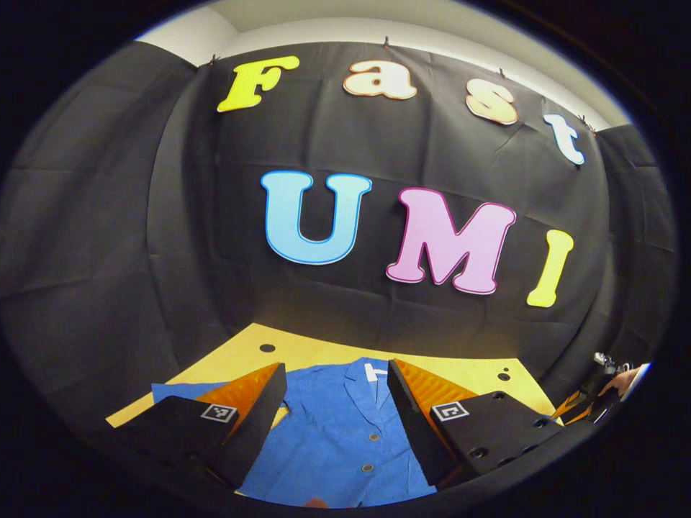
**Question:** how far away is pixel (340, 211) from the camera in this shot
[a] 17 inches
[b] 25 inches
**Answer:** b

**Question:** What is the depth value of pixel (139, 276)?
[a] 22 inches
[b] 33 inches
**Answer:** a

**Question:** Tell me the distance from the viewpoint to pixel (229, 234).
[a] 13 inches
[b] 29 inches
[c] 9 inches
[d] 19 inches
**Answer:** b

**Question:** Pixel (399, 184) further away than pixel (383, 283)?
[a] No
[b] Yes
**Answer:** a

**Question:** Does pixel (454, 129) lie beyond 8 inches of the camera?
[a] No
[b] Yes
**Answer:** b

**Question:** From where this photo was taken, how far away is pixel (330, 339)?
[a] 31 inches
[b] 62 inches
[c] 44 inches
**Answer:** a

